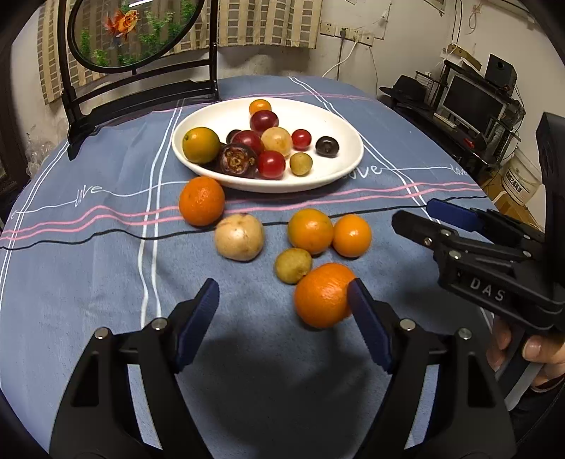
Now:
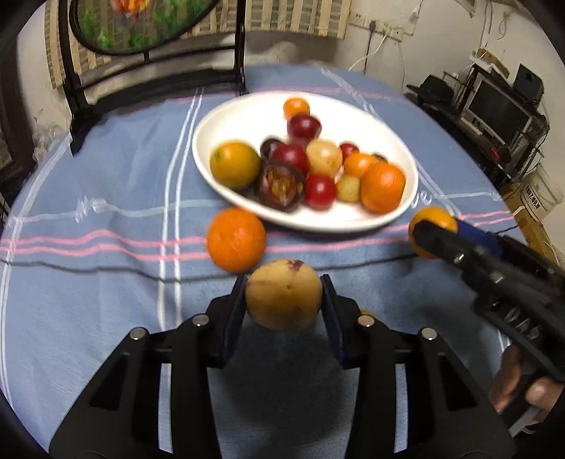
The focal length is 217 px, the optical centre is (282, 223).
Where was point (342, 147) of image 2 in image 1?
[294, 134]
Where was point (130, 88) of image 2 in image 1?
[120, 100]
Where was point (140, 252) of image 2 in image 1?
[128, 220]
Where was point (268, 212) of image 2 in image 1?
[227, 178]
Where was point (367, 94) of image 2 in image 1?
[330, 95]
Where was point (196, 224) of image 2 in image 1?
[173, 197]
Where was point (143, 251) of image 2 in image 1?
[130, 219]
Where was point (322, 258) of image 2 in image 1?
[273, 215]
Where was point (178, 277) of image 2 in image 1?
[157, 236]
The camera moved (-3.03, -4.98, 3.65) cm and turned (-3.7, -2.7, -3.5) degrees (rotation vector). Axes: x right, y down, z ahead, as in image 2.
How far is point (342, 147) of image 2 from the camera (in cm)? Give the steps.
Match in image 1: (294, 134)
Lens distortion: too large to triangulate
Estimated depth ≈ 22.6 cm
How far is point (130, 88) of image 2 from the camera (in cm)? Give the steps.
Match in image 1: (120, 100)
Lens distortion: too large to triangulate
Estimated depth ≈ 27.3 cm
